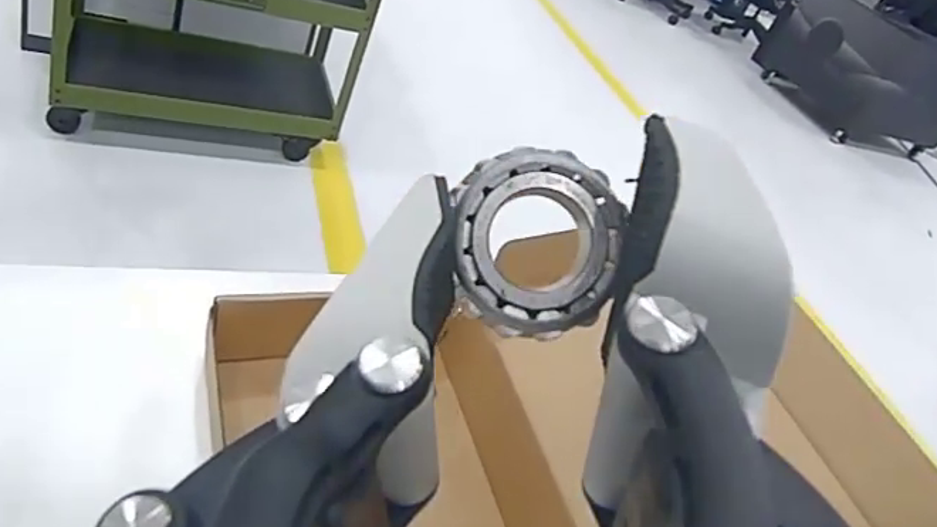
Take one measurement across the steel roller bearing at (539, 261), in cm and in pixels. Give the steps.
Physical span ≈ 3.3 cm
Endpoints: (539, 149), (539, 335)
Span in the image = 335 − 149 = 186 px
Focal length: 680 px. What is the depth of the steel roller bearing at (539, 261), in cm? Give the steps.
Depth = focal length × physical span ÷ span in the image = 680 × 3.3 ÷ 186 = 12.1 cm
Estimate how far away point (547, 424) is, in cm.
50.5
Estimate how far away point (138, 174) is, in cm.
143.9
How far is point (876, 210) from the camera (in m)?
2.61
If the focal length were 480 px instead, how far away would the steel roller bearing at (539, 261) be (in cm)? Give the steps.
Depth = focal length × physical span ÷ span in the image = 480 × 3.3 ÷ 186 = 8.5 cm
